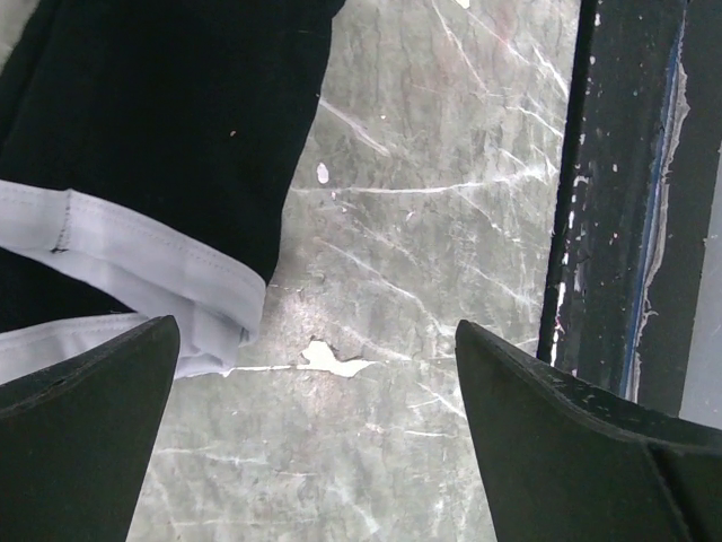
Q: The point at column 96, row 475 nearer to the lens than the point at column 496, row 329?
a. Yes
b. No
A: a.
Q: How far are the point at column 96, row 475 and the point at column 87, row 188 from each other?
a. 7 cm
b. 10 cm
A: b.
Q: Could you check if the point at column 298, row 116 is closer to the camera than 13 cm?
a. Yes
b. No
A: b.
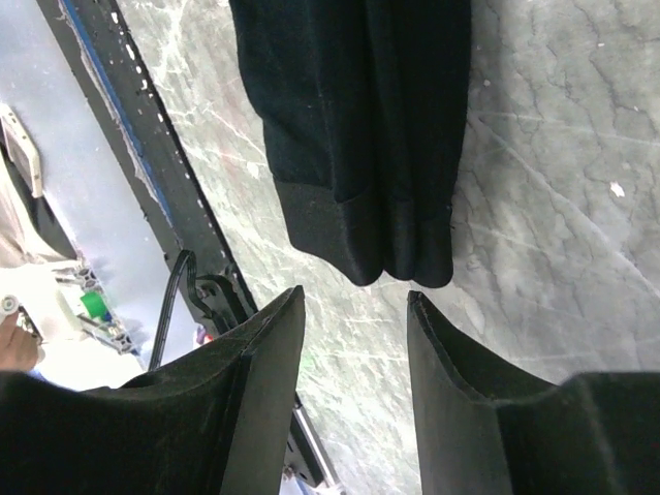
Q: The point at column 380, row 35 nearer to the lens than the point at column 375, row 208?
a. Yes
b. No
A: a.
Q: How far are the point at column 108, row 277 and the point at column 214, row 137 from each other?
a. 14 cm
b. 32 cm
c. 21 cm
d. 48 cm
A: d.
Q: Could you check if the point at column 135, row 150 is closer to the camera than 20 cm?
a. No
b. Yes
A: a.
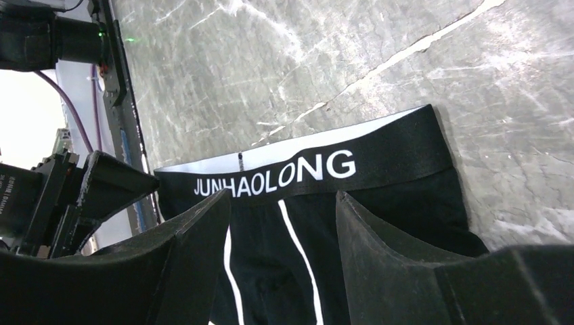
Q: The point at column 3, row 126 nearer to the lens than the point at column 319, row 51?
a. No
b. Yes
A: a.
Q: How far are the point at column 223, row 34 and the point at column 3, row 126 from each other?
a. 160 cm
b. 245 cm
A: a.
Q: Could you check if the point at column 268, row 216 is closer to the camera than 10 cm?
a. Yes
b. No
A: b.
